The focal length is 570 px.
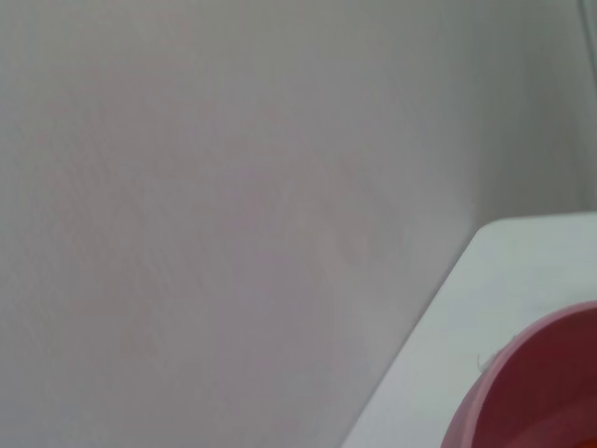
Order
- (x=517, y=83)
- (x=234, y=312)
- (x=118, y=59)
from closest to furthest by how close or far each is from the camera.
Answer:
(x=118, y=59)
(x=234, y=312)
(x=517, y=83)

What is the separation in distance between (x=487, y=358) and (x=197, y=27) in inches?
13.04

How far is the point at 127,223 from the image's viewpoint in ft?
1.039

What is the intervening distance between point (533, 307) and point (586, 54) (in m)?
0.713

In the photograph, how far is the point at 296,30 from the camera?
435 millimetres

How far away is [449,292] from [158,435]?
33.4 cm

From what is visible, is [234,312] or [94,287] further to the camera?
[234,312]

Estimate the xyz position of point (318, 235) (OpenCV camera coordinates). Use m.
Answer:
(0.020, 0.007, 0.439)

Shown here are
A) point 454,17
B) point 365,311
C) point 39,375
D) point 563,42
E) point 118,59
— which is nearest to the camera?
point 39,375

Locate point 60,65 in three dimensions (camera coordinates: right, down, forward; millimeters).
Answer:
(-119, -82, 294)

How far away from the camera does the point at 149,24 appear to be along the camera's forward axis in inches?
13.23

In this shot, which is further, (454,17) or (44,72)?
(454,17)

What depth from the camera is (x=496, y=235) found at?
0.620 meters

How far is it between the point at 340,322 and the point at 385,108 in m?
0.203

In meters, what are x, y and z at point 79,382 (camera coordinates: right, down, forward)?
(-0.108, 0.079, 0.291)

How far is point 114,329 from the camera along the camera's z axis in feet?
1.007

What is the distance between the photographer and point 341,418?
1.451ft

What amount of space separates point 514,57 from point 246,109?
0.513m

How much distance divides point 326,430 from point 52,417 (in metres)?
0.215

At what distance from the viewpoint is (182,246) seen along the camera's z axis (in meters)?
0.343

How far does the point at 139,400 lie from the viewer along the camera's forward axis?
12.42 inches

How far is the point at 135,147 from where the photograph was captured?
12.76 inches

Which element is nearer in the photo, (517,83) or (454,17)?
(454,17)
